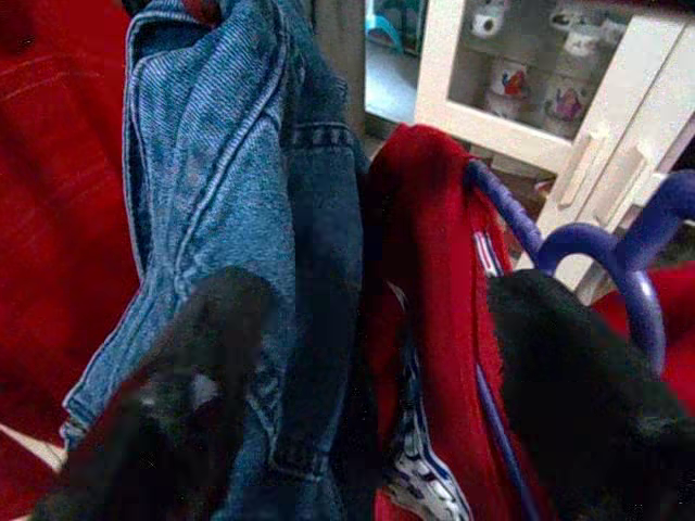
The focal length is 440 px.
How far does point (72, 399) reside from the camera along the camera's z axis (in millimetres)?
173

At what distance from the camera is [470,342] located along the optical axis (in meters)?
0.203

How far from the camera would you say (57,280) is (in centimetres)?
37.0

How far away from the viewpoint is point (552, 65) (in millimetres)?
764

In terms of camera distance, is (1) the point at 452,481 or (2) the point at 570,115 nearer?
(1) the point at 452,481

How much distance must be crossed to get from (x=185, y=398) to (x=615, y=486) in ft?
0.208

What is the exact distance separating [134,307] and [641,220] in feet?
0.489

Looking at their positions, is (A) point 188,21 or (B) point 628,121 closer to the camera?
(A) point 188,21

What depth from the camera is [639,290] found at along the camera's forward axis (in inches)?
4.72

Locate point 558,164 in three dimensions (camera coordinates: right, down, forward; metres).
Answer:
(0.394, -0.166, 0.802)

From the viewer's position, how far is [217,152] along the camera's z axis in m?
0.122

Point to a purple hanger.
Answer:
(608, 255)

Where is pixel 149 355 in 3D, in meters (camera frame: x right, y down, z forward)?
(-0.031, 0.016, 0.068)

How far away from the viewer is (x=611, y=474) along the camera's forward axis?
6.4 cm

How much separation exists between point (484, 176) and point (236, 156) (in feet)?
0.426

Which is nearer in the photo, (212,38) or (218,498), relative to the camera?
(218,498)

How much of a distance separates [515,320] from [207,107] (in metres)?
0.096

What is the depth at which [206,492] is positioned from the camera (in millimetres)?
68
